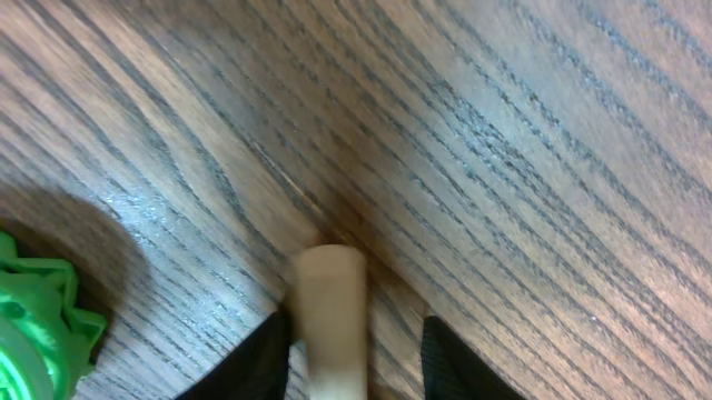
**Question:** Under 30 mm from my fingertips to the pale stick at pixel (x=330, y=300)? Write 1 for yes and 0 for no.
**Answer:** 1

